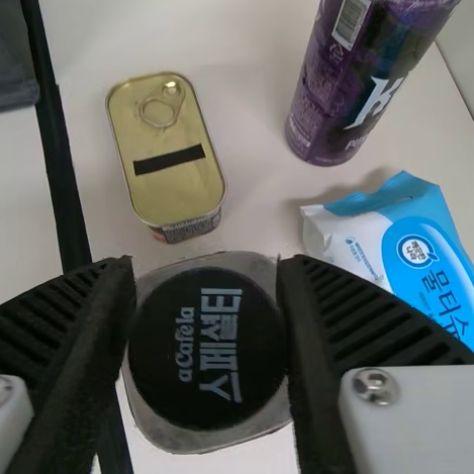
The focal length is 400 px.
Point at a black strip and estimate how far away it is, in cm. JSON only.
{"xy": [191, 154], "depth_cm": 24.0}
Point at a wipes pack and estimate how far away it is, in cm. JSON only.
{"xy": [393, 237], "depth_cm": 22.3}
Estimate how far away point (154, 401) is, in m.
0.090
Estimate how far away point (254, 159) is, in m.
0.292
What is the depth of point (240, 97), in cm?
30.5
